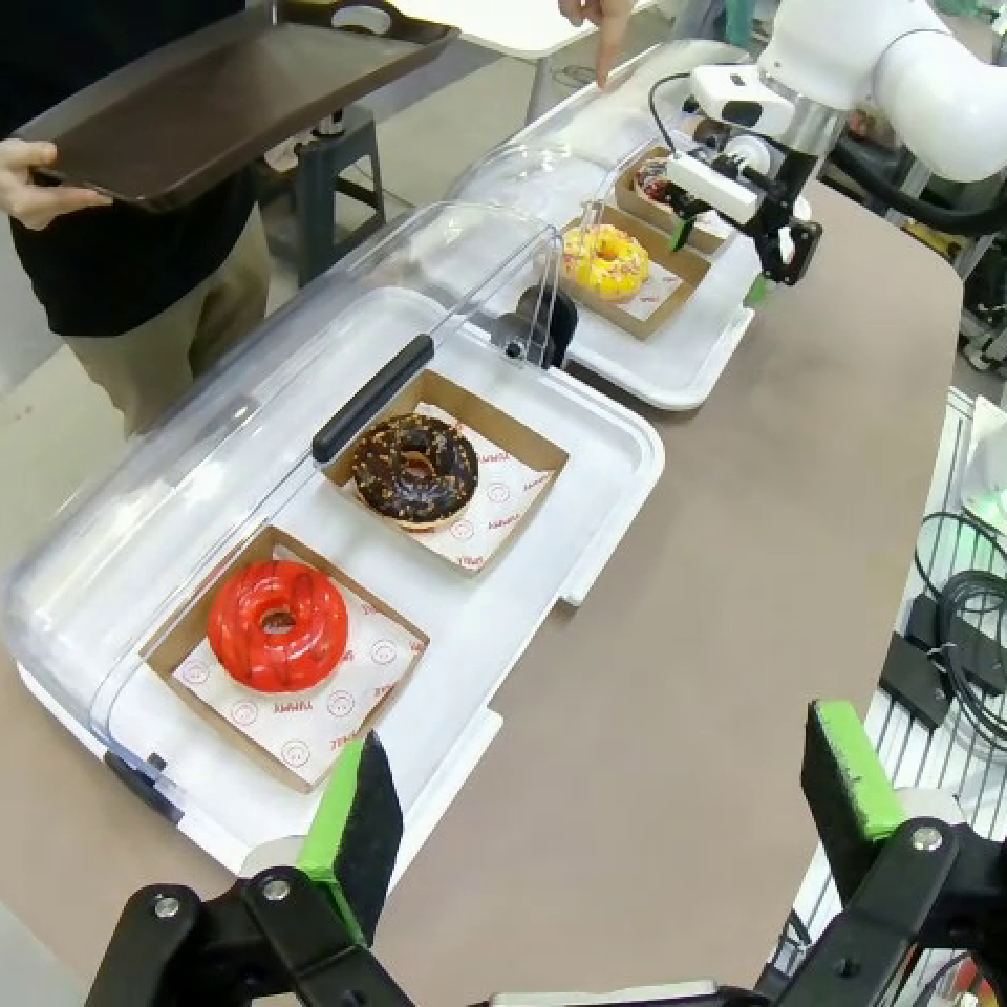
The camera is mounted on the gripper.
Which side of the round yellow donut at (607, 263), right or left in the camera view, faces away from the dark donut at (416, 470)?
right
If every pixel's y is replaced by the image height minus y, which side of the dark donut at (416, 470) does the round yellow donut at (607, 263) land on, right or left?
right
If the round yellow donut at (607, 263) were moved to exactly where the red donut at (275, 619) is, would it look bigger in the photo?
yes
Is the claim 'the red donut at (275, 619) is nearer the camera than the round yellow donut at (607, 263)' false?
no
